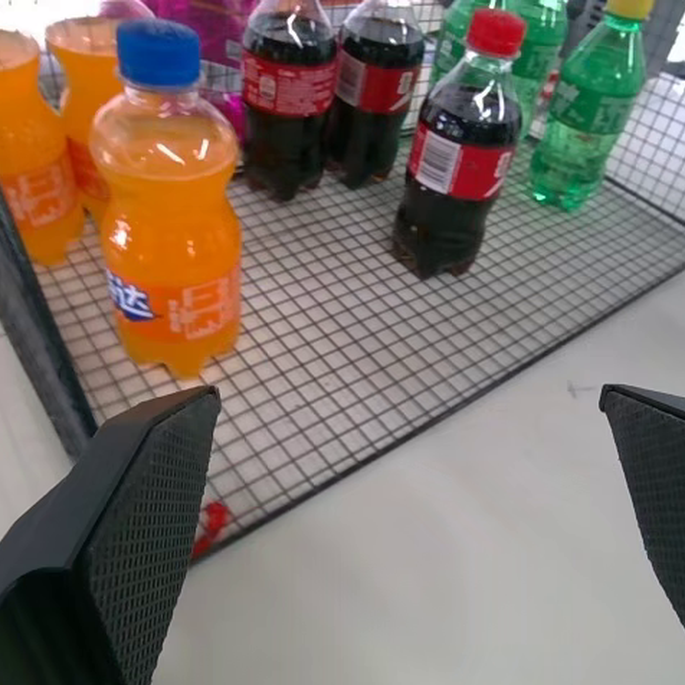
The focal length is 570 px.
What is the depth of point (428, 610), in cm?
22.4
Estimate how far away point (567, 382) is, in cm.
32.6
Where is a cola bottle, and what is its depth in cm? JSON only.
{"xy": [288, 42], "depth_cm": 33.4}
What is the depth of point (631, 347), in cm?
35.6
